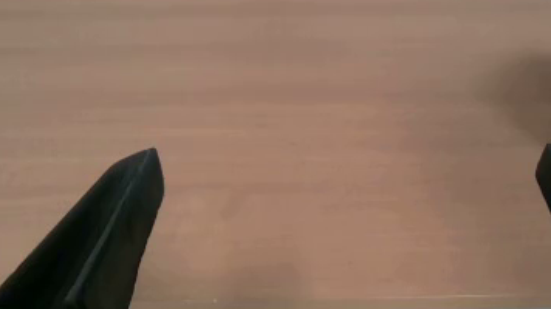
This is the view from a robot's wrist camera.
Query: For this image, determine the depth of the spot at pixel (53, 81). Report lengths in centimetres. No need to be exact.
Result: About 60 centimetres.
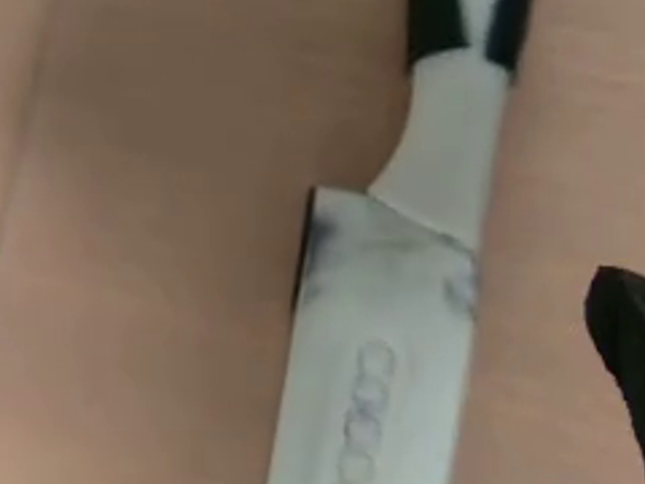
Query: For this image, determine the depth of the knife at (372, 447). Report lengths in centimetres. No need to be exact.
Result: About 22 centimetres.
